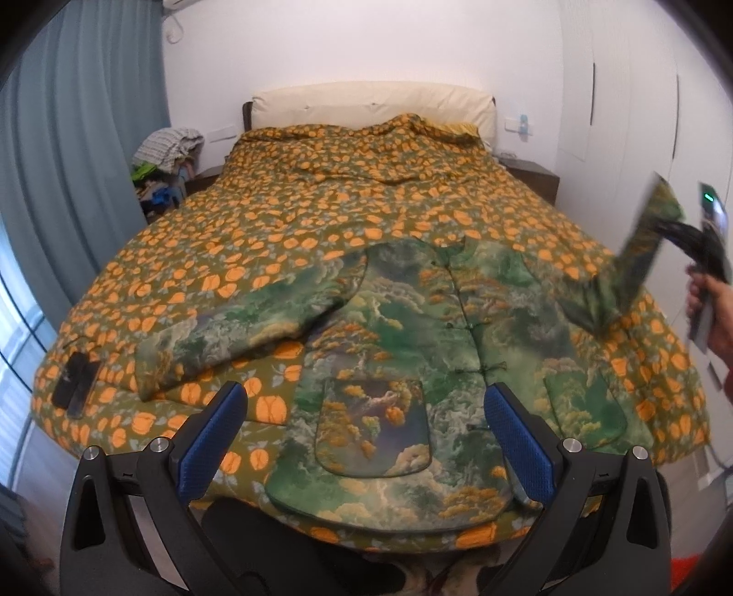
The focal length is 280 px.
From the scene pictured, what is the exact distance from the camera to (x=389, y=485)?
0.273 meters

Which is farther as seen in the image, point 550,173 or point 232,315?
point 550,173

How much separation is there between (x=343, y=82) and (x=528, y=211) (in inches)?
58.15

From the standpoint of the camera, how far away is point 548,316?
1.546 ft

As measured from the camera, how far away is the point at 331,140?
4.946 ft

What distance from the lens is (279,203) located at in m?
1.058

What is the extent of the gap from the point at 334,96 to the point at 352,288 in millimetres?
1649

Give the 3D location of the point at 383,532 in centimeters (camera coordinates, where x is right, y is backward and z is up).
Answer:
(2.1, -23.0, -24.7)

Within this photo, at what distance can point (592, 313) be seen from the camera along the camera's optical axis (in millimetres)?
461

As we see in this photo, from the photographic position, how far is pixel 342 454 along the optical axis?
304 mm

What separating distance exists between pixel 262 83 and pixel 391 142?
1.150m

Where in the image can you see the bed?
(320, 220)

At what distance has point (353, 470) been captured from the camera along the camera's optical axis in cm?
28.7

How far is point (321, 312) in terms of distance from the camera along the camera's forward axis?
0.493m

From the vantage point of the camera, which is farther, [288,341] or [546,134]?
[546,134]

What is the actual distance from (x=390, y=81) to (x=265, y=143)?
0.932m

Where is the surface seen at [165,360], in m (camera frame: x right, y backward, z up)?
(-0.357, -0.410, -0.102)

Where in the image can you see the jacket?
(412, 358)

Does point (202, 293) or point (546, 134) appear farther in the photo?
point (546, 134)
